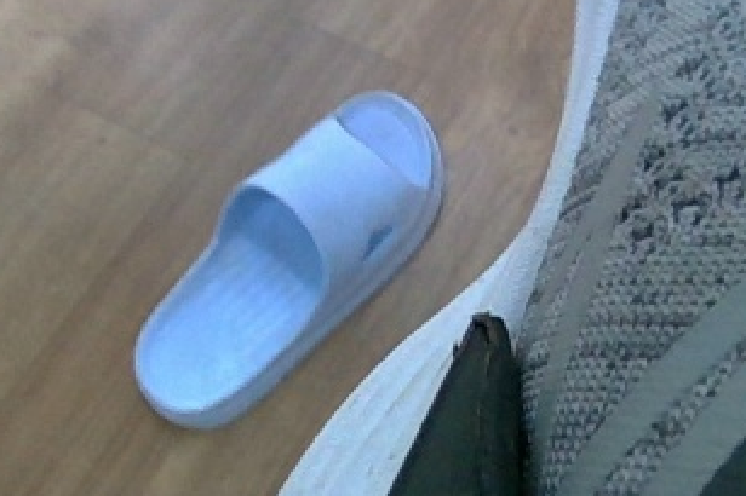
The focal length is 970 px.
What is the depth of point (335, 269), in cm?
55.8
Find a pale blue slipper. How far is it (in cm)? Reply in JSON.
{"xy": [291, 255], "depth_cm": 58.5}
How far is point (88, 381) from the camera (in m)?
0.57
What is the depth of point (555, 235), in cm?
9.5
